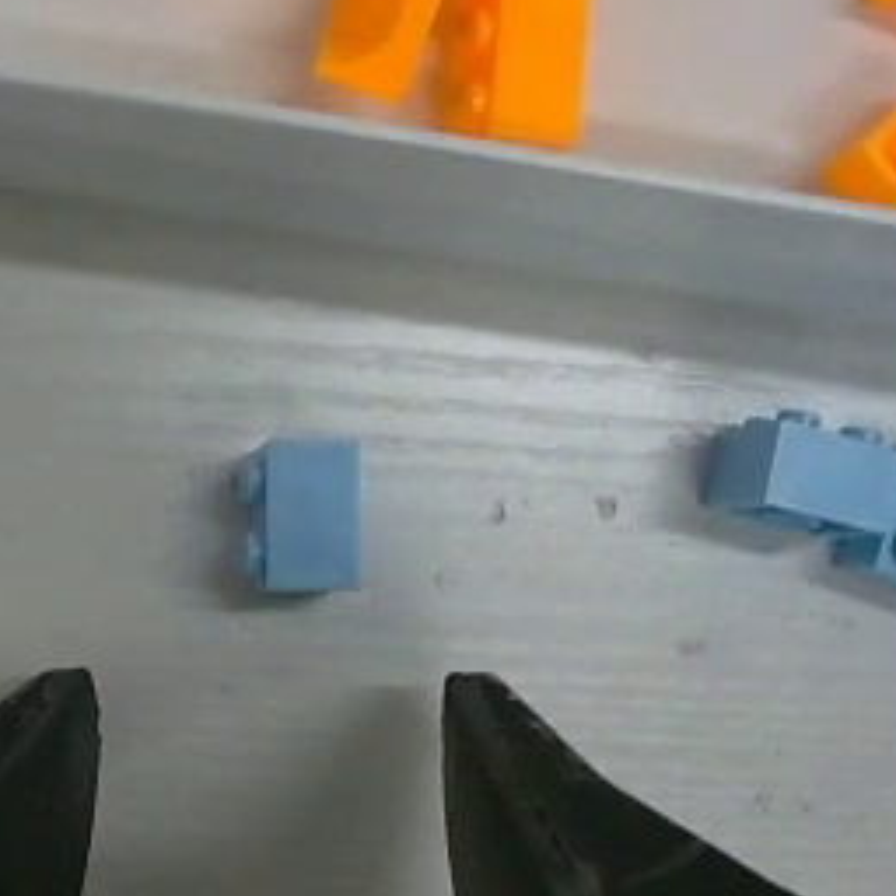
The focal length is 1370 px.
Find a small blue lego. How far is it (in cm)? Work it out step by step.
Pixel: (299, 481)
Opposite edges: (299, 439), (299, 593)
Apparent size = 593 - 439 = 154 px
Physical size ≈ 1.6 cm
Depth = focal length · physical size / apparent size = 1370 · 1.6 / 154 = 14.2 cm
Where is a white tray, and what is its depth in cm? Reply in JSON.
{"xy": [40, 43], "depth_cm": 15.2}
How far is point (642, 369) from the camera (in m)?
0.165
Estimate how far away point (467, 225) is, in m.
0.146
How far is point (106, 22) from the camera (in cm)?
15.3
